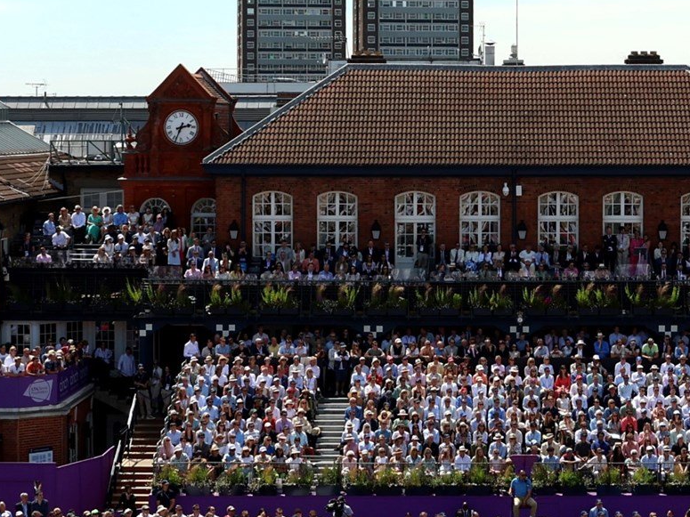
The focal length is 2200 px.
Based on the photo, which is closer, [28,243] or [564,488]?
[564,488]

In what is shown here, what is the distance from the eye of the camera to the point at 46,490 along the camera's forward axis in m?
48.2

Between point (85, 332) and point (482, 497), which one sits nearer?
point (482, 497)

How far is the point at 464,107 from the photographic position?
58.9m

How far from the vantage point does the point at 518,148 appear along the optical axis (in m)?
56.8

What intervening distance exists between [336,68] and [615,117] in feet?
29.0

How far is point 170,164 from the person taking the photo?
58553 millimetres

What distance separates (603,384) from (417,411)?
181 inches

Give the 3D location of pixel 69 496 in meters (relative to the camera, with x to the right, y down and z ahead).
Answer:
(-5.96, 5.20, 48.53)

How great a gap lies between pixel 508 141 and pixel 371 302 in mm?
6437

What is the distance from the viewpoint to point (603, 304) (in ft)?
174

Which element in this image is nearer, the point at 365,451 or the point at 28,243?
the point at 365,451

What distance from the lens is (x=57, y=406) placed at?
51523mm

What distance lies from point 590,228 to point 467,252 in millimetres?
3460

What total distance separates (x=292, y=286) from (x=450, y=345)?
4.17 metres

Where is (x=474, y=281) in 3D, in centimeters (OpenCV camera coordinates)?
(318, 56, 5339)

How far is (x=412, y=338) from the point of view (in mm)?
53902

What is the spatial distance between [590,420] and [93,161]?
2471cm

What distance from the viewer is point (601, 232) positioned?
56444 mm

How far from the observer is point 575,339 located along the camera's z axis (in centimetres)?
5327

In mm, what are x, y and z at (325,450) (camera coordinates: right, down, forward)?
(-419, 4323, 49610)
